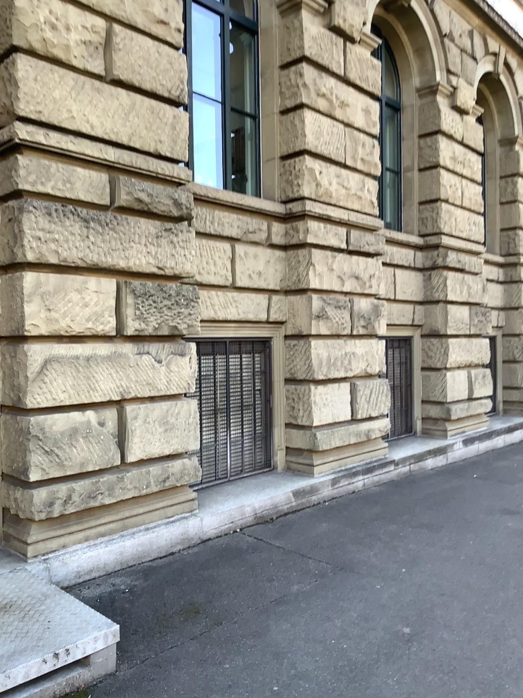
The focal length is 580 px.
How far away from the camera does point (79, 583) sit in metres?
3.97

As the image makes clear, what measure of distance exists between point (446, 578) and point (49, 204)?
3.88 meters

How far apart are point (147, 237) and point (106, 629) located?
295 cm

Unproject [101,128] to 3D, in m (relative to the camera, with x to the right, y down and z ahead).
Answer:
(-1.24, -1.66, 4.49)

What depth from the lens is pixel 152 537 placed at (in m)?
4.57

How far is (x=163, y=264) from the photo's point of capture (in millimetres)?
4871

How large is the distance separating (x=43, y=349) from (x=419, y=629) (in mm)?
3044

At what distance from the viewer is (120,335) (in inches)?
177

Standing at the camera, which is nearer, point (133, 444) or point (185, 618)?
point (185, 618)

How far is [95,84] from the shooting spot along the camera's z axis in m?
4.47

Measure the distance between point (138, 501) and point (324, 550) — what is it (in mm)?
1523

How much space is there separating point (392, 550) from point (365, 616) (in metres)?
1.10

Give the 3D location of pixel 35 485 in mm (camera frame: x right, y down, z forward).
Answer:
(-1576, 1008, 4043)

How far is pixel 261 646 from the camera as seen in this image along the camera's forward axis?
319 centimetres

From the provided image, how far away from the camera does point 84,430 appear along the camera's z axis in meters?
4.31

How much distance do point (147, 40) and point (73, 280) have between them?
2.21m

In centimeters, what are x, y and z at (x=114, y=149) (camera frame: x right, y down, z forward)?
(-116, -151, 457)

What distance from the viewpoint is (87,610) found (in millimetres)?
3109

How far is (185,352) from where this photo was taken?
16.4 feet
